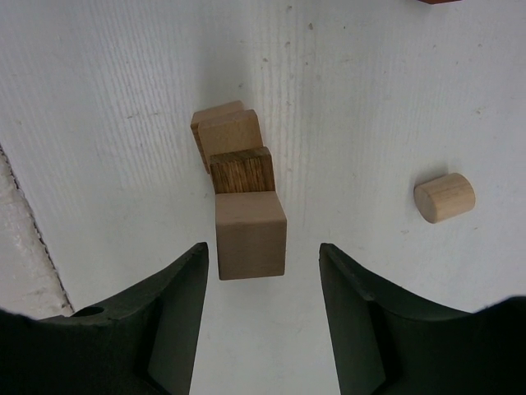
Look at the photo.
When the small pale wooden cylinder @ (446, 197) is pulled away from the small pale block @ (251, 220), which side of the small pale wooden cylinder @ (446, 197) goes first, left or right?
right
Which way would you flick the small pale block @ (251, 220), right or left from the camera's view, to shrink its gap to the small pale wooden cylinder @ (446, 197)?
right
Would it be a mistake to say the small pale block @ (251, 220) is farther from the camera than the small pale wooden cylinder @ (446, 197)?
yes
